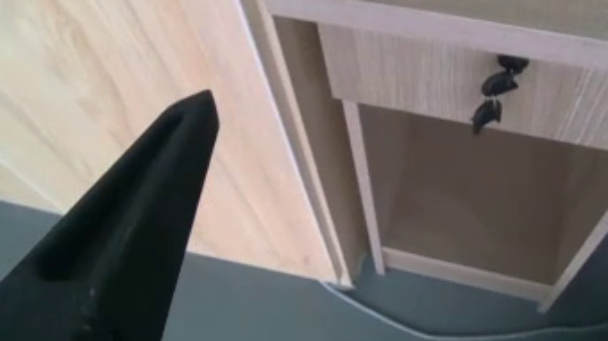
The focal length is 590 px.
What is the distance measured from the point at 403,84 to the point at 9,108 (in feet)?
1.469

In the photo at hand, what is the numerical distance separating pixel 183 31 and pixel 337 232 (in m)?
0.430

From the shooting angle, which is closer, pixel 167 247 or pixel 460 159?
pixel 167 247

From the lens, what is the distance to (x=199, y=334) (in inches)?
41.23

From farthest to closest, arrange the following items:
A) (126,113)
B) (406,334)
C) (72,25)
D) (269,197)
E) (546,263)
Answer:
(406,334)
(546,263)
(269,197)
(126,113)
(72,25)

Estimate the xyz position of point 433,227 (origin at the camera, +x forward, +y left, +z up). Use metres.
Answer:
(0.917, -0.205, -0.091)

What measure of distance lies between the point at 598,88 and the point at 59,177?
2.352ft

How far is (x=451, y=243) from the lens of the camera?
0.906m

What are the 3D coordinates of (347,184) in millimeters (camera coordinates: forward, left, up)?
(768, -59, -19)

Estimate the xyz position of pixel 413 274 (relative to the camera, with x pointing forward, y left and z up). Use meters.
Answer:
(1.022, -0.193, -0.181)

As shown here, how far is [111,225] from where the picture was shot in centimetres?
10.0

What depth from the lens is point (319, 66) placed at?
53.3cm

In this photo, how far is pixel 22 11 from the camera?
0.490m

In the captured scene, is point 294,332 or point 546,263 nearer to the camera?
point 546,263

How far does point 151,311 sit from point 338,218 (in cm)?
69.7

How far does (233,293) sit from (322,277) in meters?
0.195

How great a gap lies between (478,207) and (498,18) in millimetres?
601

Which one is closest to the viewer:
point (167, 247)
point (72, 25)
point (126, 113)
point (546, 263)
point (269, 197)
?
point (167, 247)

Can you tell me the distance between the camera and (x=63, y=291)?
0.086 metres

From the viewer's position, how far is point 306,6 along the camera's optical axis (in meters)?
0.398

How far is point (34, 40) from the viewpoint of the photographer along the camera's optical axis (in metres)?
0.523

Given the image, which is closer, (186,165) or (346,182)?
(186,165)

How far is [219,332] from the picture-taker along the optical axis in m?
1.043
